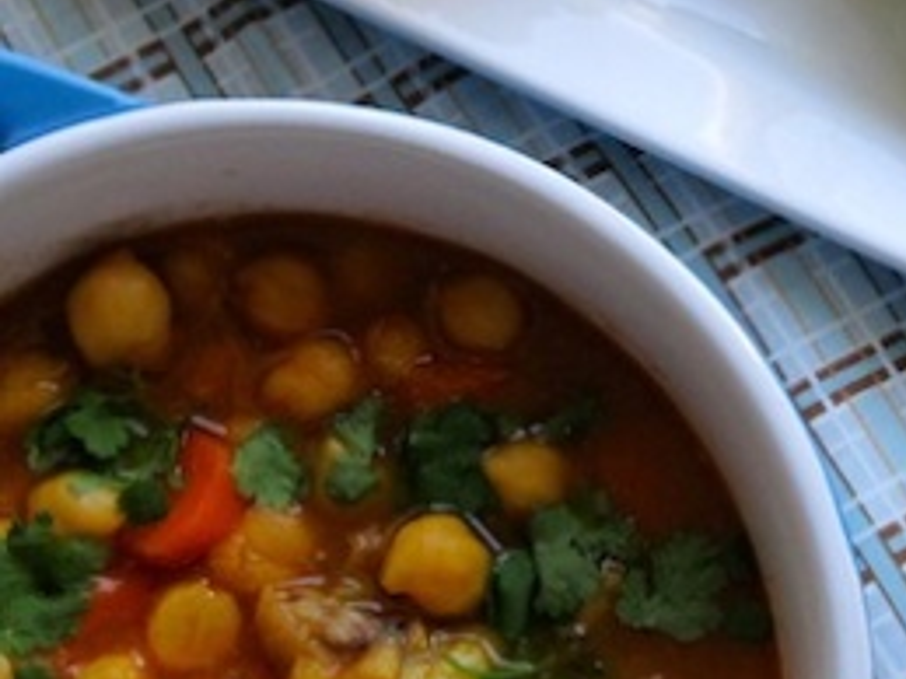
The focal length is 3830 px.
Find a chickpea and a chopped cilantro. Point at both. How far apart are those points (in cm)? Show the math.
Chickpea: at (120, 313), depth ≈ 44.2 cm
Chopped cilantro: at (110, 446), depth ≈ 44.2 cm
Gap across the image ≈ 1.5 cm
Depth gap = 44.2 - 44.2 = 0.0 cm
Total distance = sqrt(gap across the image^2 + depth gap^2) = sqrt(1.5^2 + 0.0^2) = 1.5 cm
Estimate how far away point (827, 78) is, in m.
0.515
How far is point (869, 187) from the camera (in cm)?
50.2
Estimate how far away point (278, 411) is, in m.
0.448
